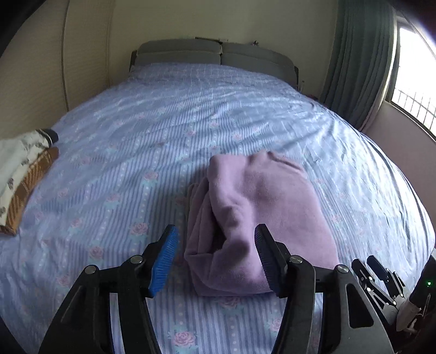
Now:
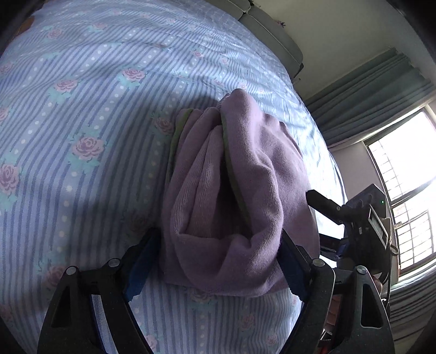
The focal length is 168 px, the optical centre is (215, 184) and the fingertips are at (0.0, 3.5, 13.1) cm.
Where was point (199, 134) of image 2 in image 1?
[197, 199]
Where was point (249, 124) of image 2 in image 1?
[220, 180]
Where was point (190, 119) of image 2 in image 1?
[192, 192]
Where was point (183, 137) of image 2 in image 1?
[190, 205]
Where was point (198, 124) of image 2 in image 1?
[196, 193]
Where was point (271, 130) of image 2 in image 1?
[255, 167]
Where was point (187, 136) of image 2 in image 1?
[191, 203]
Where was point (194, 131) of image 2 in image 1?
[195, 199]
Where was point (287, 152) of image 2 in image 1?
[270, 179]
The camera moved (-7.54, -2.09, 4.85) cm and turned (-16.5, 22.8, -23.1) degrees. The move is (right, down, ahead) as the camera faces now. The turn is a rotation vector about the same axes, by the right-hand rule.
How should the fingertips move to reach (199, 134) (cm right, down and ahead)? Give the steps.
Match in image 1: (197, 199)
Lens distortion: small
With the camera's turn undone = (197, 199) rotated by (16.5, -22.8, 23.1) degrees = (128, 125)
Parallax in x = 128 - 199 = -71 px
Pixels from centre = 128 - 215 = -87 px
Depth = (focal length × move right - pixels from centre × move ahead) / parallax = (168 × (-7.54) - (-87) × 4.85) / (-71) = (-1266.72 - (-421.95)) / (-71) = -844.77 / (-71) = 11.9 cm
Right of the camera ≈ -1.2 cm
Down from the camera ≈ -3.7 cm
From the fingertips = (right, down, depth) - fingertips = (-1.2, -3.7, 11.9) - (0.0, 3.5, 13.1) = (-1.2, -7.2, -1.2) cm
Is that point where the fingertips would close? no
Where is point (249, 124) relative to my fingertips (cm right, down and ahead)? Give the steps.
Match in image 1: (220, 180)
Lens distortion: small
With the camera's turn undone = (220, 180) rotated by (16.5, -22.8, 23.1) degrees = (162, 117)
Parallax in x = 162 - 249 = -87 px
Pixels from centre = 162 - 215 = -53 px
Depth = (focal length × move right - pixels from centre × move ahead) / parallax = (168 × (-7.54) - (-53) × 4.85) / (-87) = (-1266.72 - (-257.05)) / (-87) = -1009.67 / (-87) = 11.6 cm
Right of the camera ≈ 2.5 cm
Down from the camera ≈ -4.4 cm
From the fingertips = (right, down, depth) - fingertips = (2.5, -4.4, 11.6) - (0.0, 3.5, 13.1) = (2.5, -7.9, -1.5) cm
Is that point where the fingertips would close? no
